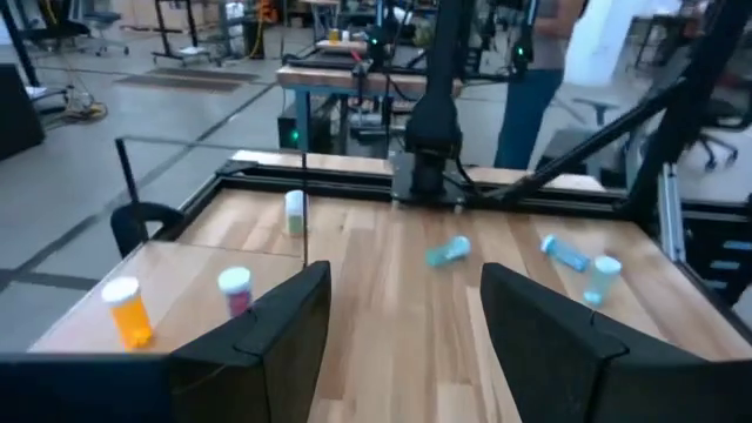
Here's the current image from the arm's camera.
gripper move toward the white cap at <233, 281>: Left by 137 mm, down by 112 mm, forward by 194 mm
fingertip plane to the orange bottle at <121, 291>: 170 mm
lateral move to align with the orange bottle at <121, 291>: Left by 220 mm
